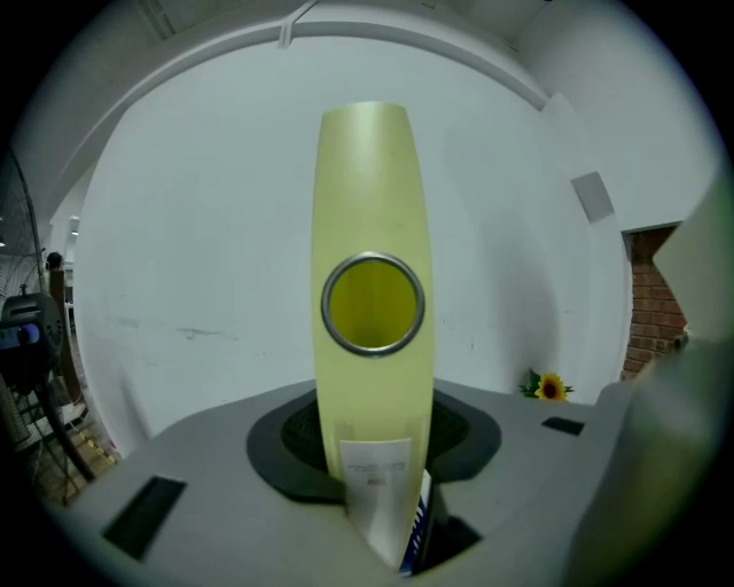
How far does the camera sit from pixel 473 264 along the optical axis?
1.057ft

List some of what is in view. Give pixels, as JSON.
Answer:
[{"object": "blue holder", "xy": [423, 531]}]

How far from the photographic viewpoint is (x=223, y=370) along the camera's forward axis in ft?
0.83

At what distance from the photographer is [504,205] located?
0.34 m

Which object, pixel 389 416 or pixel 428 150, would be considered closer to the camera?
pixel 389 416

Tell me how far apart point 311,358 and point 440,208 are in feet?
1.22

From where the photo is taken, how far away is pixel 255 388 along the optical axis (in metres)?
0.26

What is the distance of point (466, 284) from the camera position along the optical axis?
1.050 ft

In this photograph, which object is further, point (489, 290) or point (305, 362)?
point (489, 290)

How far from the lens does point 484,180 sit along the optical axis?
0.33m

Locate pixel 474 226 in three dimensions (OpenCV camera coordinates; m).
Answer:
(0.229, -0.138, 0.322)

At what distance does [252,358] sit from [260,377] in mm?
39

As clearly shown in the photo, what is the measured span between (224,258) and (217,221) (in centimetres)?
7.6

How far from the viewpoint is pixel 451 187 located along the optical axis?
31.3cm

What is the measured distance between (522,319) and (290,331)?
52.4 cm

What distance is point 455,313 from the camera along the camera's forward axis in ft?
1.04

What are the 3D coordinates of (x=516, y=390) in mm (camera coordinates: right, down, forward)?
(408, 271, 344)

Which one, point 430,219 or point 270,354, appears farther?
point 430,219
